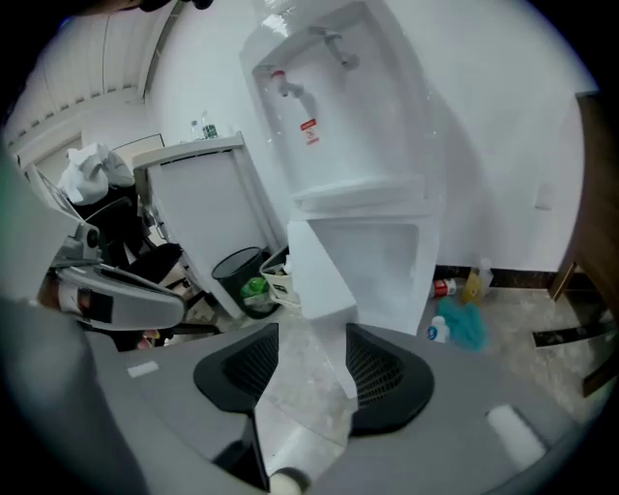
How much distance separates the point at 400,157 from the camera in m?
0.167

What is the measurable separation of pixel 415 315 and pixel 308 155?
424 mm

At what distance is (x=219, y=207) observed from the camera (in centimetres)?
58.1

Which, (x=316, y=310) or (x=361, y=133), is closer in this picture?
(x=316, y=310)

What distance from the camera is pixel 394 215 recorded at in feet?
0.619

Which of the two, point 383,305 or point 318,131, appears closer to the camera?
point 318,131

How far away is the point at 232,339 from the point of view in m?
0.069

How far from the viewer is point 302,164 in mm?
260

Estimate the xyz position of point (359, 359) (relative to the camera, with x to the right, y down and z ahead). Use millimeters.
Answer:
(33, 74, 82)

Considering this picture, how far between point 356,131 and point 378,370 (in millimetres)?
276

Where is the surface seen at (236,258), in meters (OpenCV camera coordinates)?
(-0.366, 0.047, 0.677)

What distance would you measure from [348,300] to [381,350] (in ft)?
0.150

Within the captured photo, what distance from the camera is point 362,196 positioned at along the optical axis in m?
0.188

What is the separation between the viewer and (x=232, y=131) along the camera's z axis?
1.849 feet

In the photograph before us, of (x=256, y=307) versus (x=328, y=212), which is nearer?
(x=328, y=212)

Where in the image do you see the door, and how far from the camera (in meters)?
[315,271], 0.136 meters

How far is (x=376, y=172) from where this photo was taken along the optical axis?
19.9cm

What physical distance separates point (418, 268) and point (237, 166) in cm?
81.4
